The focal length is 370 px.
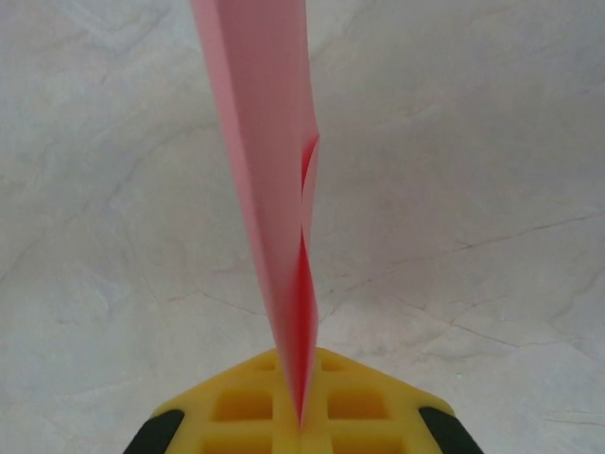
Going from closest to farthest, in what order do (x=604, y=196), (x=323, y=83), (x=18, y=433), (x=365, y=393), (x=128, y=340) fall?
(x=365, y=393) → (x=604, y=196) → (x=323, y=83) → (x=128, y=340) → (x=18, y=433)

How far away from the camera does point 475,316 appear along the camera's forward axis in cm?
18.0

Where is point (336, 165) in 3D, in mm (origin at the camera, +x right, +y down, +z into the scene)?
(23, -37, 222)

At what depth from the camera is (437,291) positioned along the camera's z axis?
189 millimetres

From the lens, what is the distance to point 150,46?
0.305m

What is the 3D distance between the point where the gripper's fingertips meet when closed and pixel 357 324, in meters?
0.115

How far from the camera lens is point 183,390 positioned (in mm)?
238

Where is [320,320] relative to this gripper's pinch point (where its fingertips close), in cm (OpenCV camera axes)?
(1.3, 1.7, 11.8)

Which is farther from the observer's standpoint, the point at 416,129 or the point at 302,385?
the point at 416,129

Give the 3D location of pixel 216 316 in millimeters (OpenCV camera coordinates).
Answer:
(-52, 57, 238)

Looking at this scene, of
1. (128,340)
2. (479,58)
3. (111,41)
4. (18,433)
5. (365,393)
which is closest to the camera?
(365,393)

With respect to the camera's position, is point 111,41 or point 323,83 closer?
point 323,83

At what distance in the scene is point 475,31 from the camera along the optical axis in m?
0.203

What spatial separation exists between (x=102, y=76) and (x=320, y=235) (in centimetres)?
25.4

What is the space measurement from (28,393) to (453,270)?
1.089ft

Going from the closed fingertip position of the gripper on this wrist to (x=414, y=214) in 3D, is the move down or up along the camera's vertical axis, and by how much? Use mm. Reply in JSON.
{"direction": "up", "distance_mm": 43}

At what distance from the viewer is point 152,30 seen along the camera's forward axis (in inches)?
12.13

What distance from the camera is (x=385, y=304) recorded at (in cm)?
19.8

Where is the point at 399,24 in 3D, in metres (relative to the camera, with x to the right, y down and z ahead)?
(0.062, -0.123, 0.221)

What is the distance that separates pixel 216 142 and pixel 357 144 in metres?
0.103

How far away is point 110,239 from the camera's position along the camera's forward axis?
0.941 ft

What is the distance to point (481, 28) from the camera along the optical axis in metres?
0.202

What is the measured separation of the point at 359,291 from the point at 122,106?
0.248 meters

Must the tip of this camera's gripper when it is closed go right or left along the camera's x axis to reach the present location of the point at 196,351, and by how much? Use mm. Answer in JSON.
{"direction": "left", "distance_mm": 66}

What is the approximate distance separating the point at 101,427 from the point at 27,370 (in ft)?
0.308

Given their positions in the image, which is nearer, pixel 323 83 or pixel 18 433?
pixel 323 83

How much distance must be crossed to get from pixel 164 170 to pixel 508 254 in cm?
23.0
